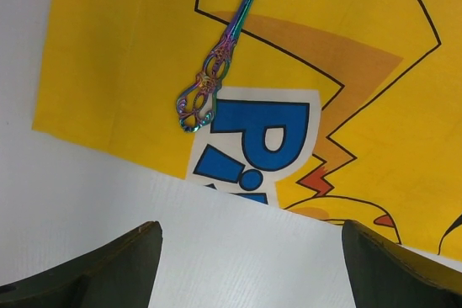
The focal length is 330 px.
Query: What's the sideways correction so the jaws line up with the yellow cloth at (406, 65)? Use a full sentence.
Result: I need to move sideways to line up with the yellow cloth at (406, 65), and the move is 0.102 m to the right.
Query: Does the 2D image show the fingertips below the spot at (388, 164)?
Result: Yes.
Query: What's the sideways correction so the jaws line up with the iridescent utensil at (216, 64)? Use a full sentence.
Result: I need to move sideways to line up with the iridescent utensil at (216, 64), and the move is 0.021 m to the left.
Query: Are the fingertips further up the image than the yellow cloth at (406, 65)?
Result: No.
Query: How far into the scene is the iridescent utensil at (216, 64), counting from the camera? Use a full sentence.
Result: The iridescent utensil at (216, 64) has a depth from the camera of 0.200 m.
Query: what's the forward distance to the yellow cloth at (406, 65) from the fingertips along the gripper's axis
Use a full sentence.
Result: Measured along the approach axis, the fingertips are short of the yellow cloth at (406, 65) by 0.119 m.
